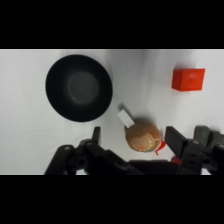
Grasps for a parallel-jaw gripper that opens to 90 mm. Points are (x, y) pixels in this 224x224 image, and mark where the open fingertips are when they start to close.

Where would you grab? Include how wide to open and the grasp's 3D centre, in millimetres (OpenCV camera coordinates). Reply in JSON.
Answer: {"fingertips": [[180, 65], [190, 93]], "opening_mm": 86, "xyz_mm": [205, -95, 339]}

